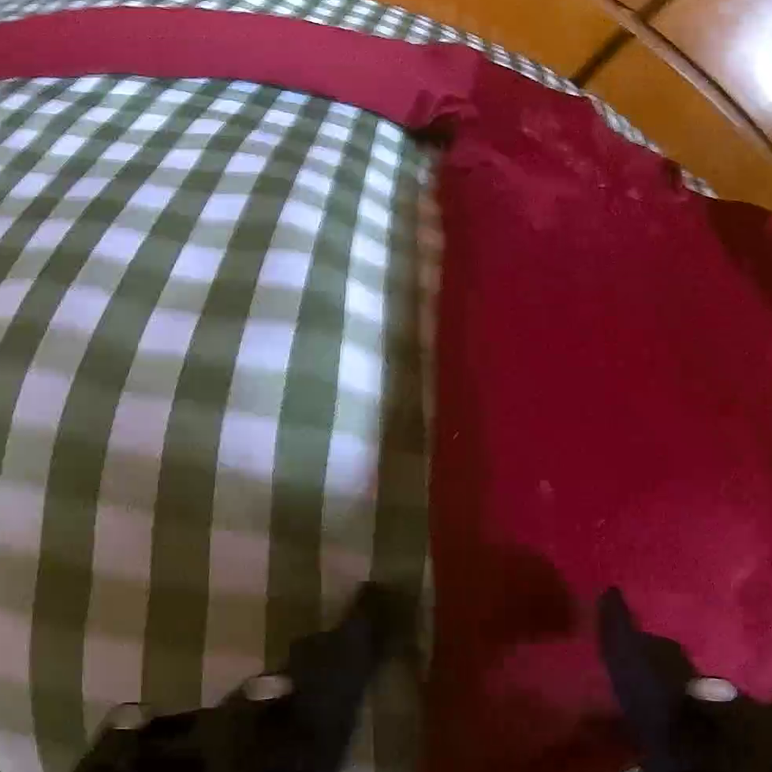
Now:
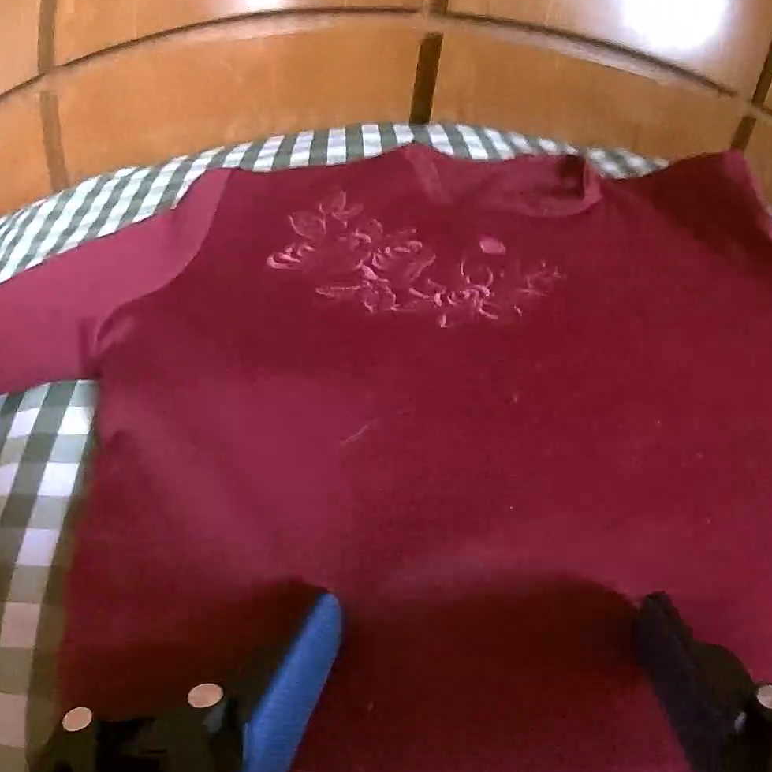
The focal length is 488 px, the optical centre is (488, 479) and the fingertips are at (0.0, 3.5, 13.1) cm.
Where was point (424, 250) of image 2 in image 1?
[600, 177]
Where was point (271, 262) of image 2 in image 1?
[523, 132]
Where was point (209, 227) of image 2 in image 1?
[466, 81]
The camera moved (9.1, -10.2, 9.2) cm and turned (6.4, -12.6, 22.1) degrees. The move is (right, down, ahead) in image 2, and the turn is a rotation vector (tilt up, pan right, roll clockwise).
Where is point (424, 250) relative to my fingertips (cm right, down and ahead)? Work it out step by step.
Match in image 1: (600, 177)
Lens distortion: noticeable, but triangulation still works here
With the camera's turn undone = (600, 177) rotated by (-6.4, 12.6, -22.1) degrees = (592, 195)
Disparity in x = 592 - 424 = 168 px
Pixels from centre = 592 - 488 = 104 px
Depth = (focal length × move right - pixels from centre × move ahead) / disparity = (488 × 9.1 - 104 × 9.2) / 168 = (4440.8 - 956.8) / 168 = 3484 / 168 = 20.7 cm
Right of the camera ≈ -2.9 cm
Down from the camera ≈ -10.6 cm
Offset = (right, down, depth) - fingertips = (-2.9, -10.6, 20.7) - (0.0, 3.5, 13.1) = (-2.9, -14.1, 7.6) cm
If I closed now, would that point be between the fingertips? no
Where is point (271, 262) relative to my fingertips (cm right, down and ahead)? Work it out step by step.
Match in image 1: (523, 132)
Lens distortion: noticeable, but triangulation still works here
With the camera's turn undone = (523, 132) rotated by (-6.4, 12.6, -22.1) degrees = (507, 196)
Disparity in x = 507 - 271 = 236 px
Pixels from centre = 507 - 488 = 19 px
Depth = (focal length × move right - pixels from centre × move ahead) / disparity = (488 × 9.1 - 19 × 9.2) / 236 = (4440.8 - 174.8) / 236 = 4266 / 236 = 18.1 cm
Right of the camera ≈ -9.4 cm
Down from the camera ≈ -9.4 cm
Offset = (right, down, depth) - fingertips = (-9.4, -9.4, 18.1) - (0.0, 3.5, 13.1) = (-9.4, -12.9, 5.0) cm
If I closed now, would that point be between the fingertips? no
